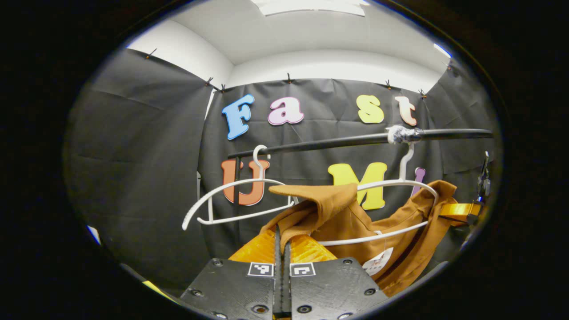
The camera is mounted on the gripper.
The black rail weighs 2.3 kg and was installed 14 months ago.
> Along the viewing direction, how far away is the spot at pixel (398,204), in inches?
24
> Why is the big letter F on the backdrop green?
It's not green; it's blue.
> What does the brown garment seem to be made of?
It seems to be made of woven fabric, perhaps cotton.
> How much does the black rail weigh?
The black rail weighs 2.3 kg.
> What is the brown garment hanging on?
A white hanger
